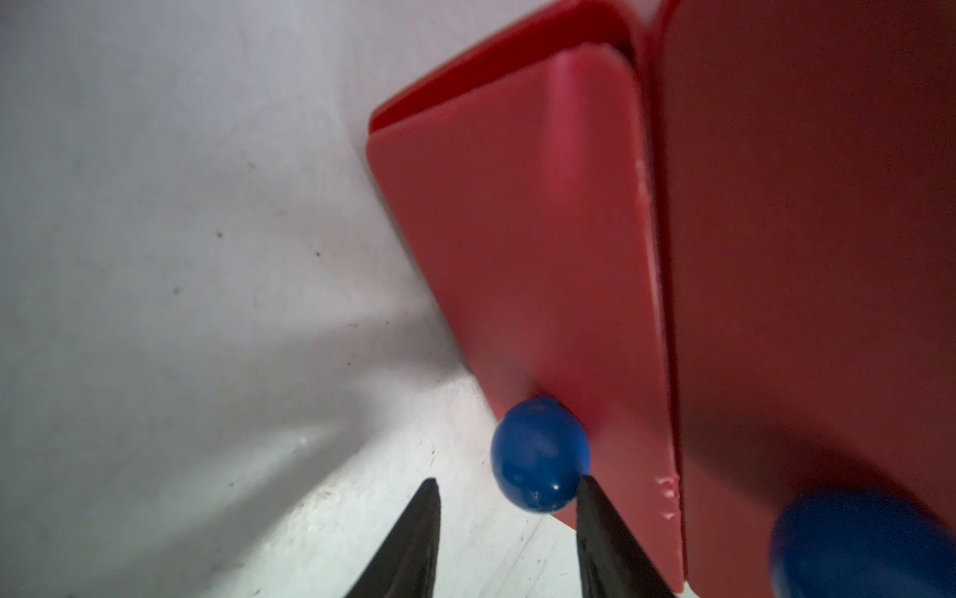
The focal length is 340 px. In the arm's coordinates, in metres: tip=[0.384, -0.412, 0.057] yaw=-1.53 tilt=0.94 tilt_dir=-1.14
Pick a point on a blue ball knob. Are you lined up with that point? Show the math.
Blue ball knob: pixel (539, 441)
Going straight down, the gripper lands at: (491, 489)
Gap right in the picture ~ 0.011 m
Gap up in the picture ~ 0.013 m
Picture right, in the arm's axes = (cos(yaw), sin(yaw)) = (cos(-1.53), sin(-1.53)) = (0.041, -0.999)
Picture up, in the arm's axes = (-sin(yaw), cos(yaw)) = (0.999, 0.041)
Move = gap right * picture right + gap up * picture up = 0.011 * (0.041, -0.999) + 0.013 * (0.999, 0.041) = (0.013, -0.010) m
Goal = tip + move = (0.384, -0.412) + (0.013, -0.010) = (0.397, -0.422) m
Distance to move = sqrt(0.013**2 + (-0.010)**2) = 0.016 m
Lined up (within 0.02 m)? 0.016 < 0.02, so yes
